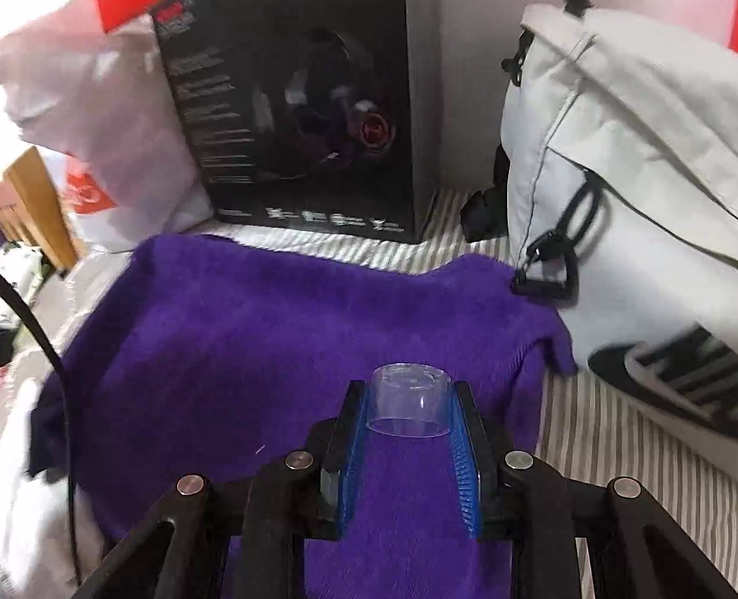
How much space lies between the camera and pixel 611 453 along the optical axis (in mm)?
155

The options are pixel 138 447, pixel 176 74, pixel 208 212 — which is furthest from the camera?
pixel 208 212

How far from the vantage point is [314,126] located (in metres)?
0.231

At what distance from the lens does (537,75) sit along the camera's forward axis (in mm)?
123

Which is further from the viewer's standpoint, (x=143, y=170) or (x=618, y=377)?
(x=143, y=170)

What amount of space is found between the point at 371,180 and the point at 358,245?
0.060 m

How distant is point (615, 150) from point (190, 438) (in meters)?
0.272

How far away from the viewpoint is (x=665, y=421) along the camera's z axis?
141 mm

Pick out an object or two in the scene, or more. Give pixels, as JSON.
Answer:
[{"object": "clear plastic cap", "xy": [411, 408]}]

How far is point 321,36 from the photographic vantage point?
177mm

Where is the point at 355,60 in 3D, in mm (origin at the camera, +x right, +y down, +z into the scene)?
(-12, -145, 185)

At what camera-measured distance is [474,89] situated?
0.255 metres

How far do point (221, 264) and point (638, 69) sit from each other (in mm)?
284

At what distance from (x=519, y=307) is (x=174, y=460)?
224 millimetres

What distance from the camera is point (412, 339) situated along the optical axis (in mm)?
215

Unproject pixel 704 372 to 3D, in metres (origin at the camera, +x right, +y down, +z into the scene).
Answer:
(0.146, 0.033, 0.104)

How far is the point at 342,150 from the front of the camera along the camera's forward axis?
9.46 inches

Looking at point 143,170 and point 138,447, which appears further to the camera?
point 143,170
